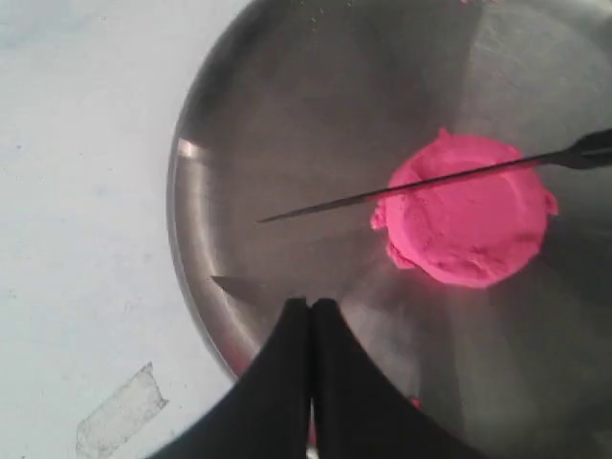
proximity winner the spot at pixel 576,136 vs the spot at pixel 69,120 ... the spot at pixel 576,136
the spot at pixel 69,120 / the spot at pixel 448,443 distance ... 26 cm
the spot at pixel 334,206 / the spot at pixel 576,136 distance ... 12 cm
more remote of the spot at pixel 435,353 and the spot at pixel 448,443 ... the spot at pixel 435,353
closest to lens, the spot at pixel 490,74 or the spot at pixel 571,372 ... the spot at pixel 571,372
